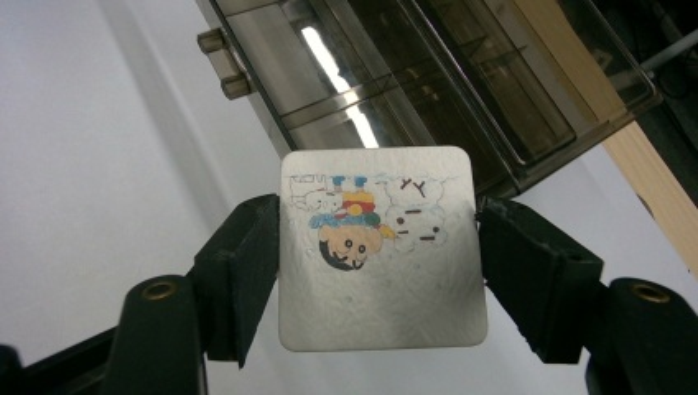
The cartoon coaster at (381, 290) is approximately 50 millimetres in width.
